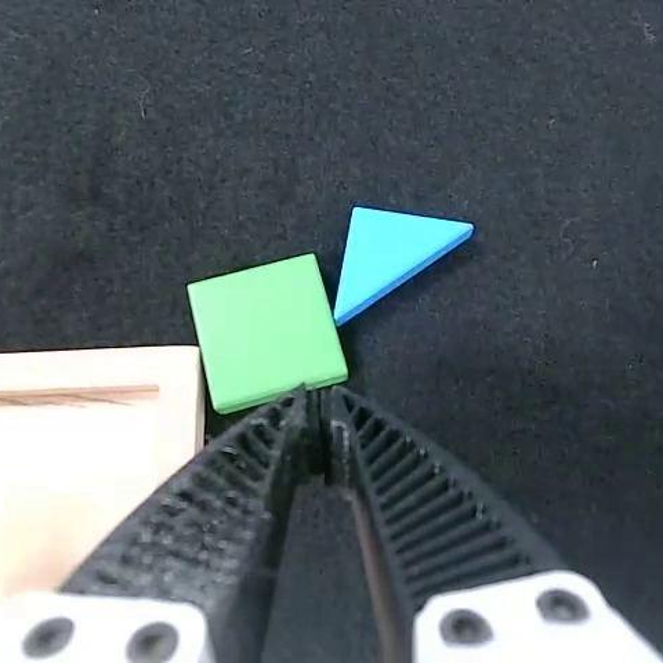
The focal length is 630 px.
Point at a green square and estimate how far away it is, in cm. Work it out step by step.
Position in the image: (267, 332)
Edge pixels: (202, 350), (331, 315)
Size in the image = sqrt((331 - 202)**2 + (350 - 315)**2) = 134 px
Real size ~ 3.5 cm
Depth = focal length * real size / size in the image = 630 * 3.5 / 134 = 16.5 cm
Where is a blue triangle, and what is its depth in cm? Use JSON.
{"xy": [394, 256], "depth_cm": 17.3}
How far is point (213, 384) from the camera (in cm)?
16.1
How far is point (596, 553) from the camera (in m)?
0.158
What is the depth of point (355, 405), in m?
0.126
